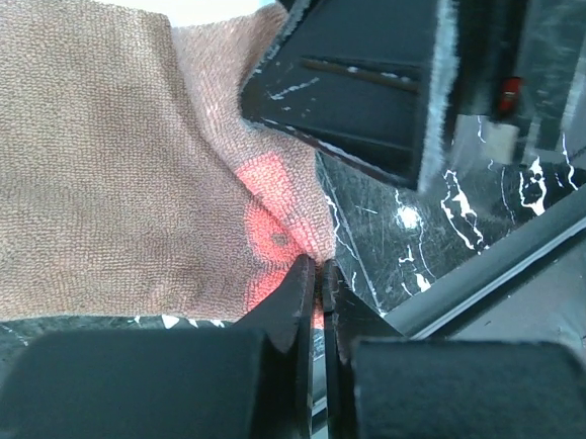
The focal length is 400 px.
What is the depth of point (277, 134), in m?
0.14
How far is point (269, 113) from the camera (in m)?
0.13
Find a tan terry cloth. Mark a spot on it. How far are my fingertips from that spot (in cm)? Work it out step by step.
Where the fingertips would meet: pixel (320, 270), depth ≈ 14.9 cm
Tan terry cloth: pixel (147, 204), depth ≈ 15.6 cm
Forward = object depth − fingertip depth = 15.6 − 14.9 = 0.7 cm
Right of the fingertips ≈ -6.9 cm
Down from the fingertips ≈ -2.5 cm
Total distance = √(forward² + right² + down²) = √(0.7² + (-6.9)² + (-2.5)²) = 7.4 cm
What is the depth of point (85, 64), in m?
0.14
